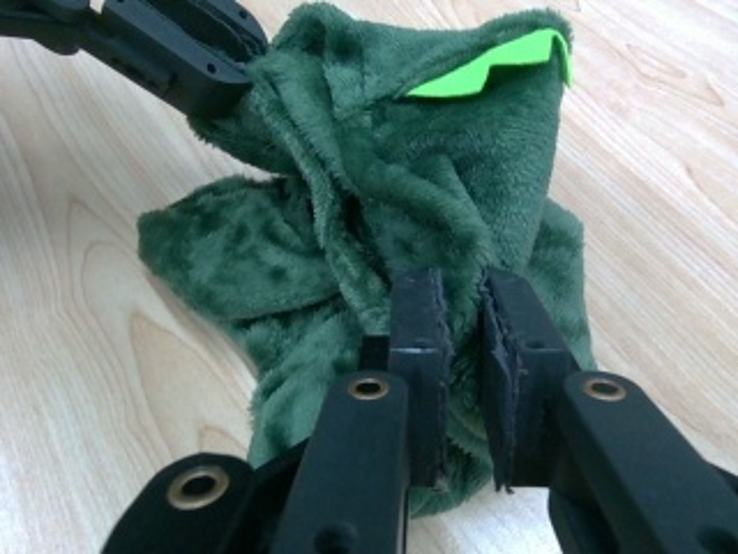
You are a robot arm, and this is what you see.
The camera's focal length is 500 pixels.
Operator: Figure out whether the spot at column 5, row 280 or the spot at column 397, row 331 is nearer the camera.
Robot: The spot at column 397, row 331
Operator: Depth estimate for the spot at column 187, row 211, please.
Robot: About 19.2 centimeters
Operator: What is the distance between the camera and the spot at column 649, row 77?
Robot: About 25.0 centimeters
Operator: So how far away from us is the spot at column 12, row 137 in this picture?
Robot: About 25.9 centimeters
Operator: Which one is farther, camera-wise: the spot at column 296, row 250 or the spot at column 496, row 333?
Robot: The spot at column 296, row 250
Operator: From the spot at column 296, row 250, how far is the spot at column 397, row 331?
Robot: About 10.2 centimeters
